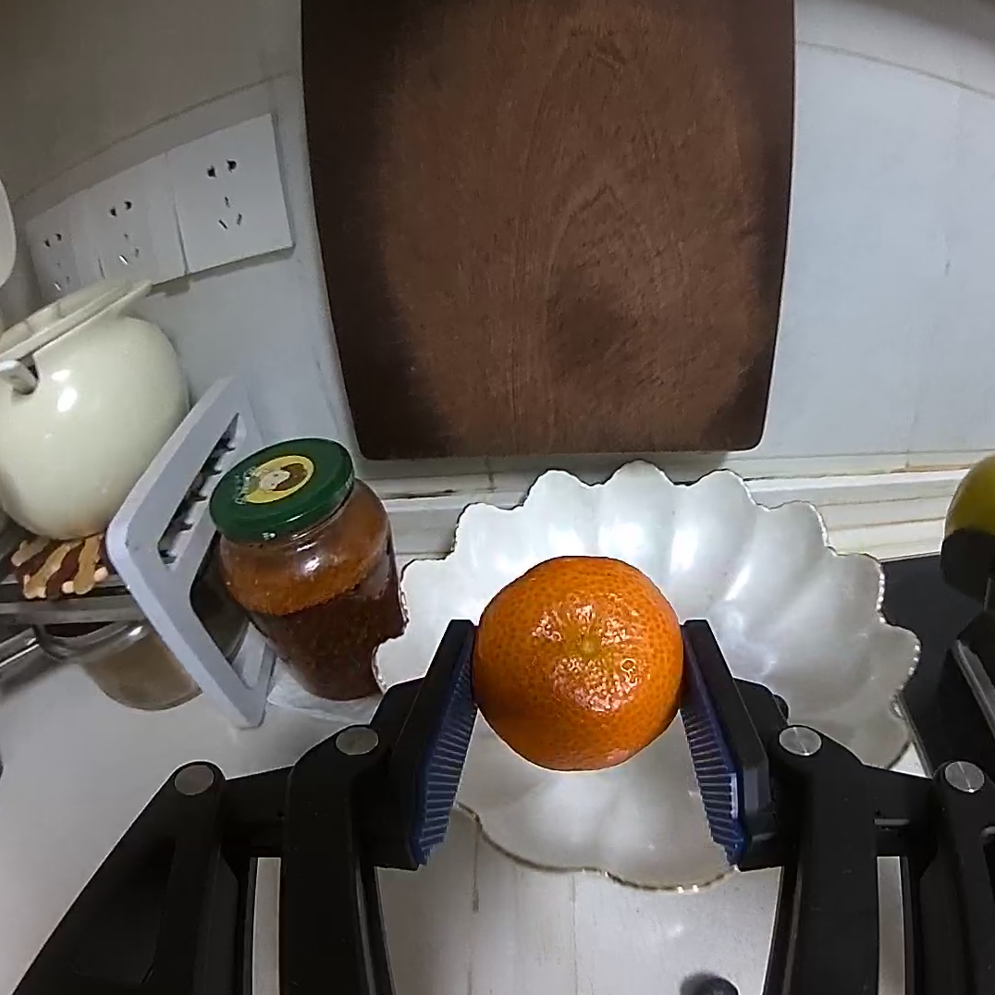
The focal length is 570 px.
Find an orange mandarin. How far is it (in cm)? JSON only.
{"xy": [578, 663], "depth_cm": 9.5}
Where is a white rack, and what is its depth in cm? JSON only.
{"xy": [185, 562], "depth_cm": 24.8}
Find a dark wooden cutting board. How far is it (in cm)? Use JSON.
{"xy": [546, 166], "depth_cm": 26.5}
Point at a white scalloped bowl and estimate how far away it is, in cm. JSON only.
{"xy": [779, 590], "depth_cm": 35.7}
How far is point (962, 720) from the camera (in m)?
0.28
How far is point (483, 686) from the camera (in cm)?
10.0
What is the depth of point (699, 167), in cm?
26.6
